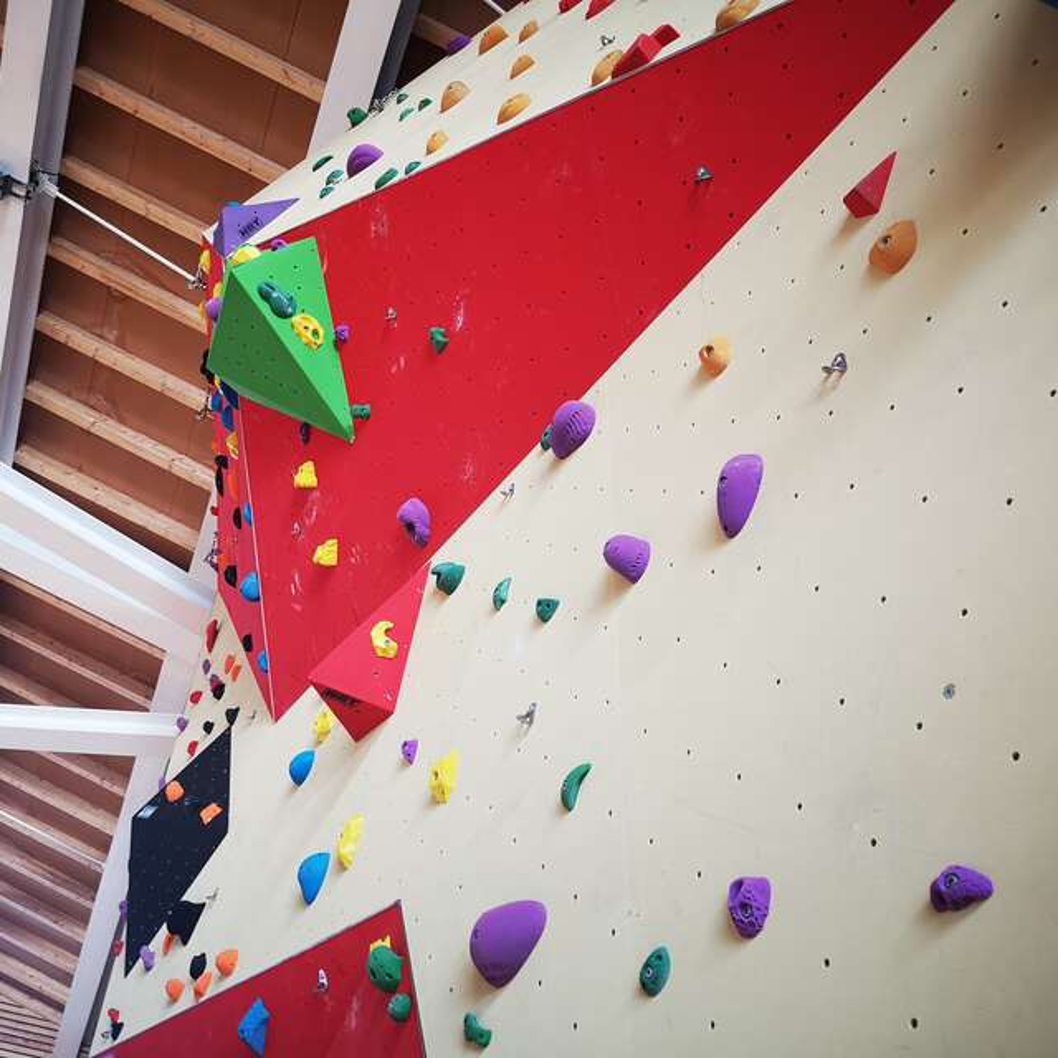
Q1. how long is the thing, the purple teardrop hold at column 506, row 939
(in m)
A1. 0.3

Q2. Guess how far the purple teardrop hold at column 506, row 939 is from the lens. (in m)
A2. 4.9

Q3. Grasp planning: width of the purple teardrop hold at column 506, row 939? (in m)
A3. 0.2

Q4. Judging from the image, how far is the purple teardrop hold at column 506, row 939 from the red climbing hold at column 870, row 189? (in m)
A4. 2.8

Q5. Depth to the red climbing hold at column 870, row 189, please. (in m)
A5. 4.9

